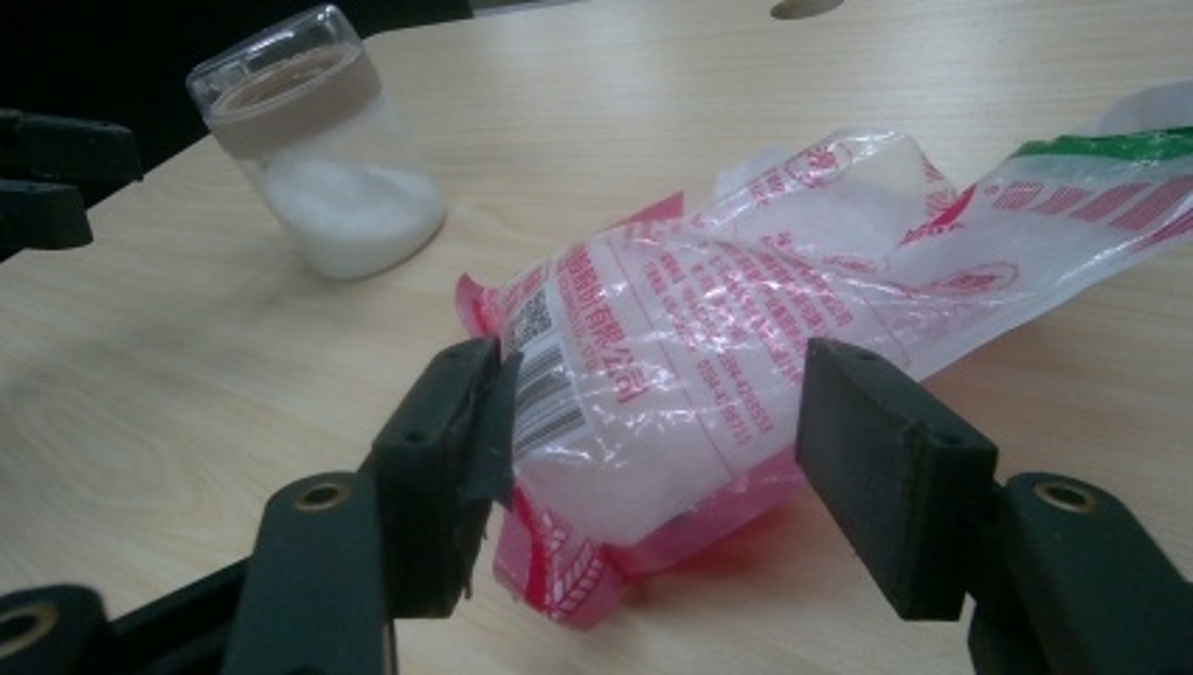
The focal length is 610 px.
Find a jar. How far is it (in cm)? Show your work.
Pixel: (316, 156)
Endpoints: (256, 187), (394, 112)
Size in the image = sqrt((394 - 256)^2 + (187 - 112)^2) = 157 px
Real size ≈ 7.3 cm
Distance from the camera = focal length * real size / size in the image = 610 * 7.3 / 157 = 28.4 cm
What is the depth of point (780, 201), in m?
0.19
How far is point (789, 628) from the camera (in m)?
0.15
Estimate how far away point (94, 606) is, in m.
0.06
